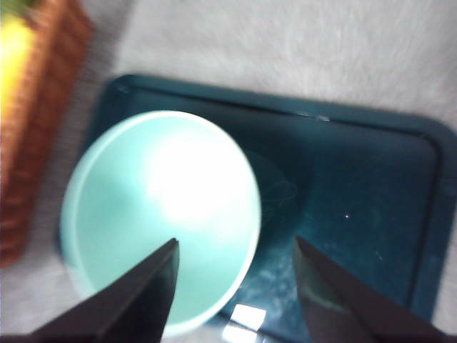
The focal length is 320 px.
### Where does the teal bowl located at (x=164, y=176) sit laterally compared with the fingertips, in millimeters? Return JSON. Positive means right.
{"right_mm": -51}

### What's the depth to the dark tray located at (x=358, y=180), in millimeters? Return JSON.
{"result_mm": 202}

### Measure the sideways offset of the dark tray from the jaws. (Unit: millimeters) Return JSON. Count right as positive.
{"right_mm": 77}

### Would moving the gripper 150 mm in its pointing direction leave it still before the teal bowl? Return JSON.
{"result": false}

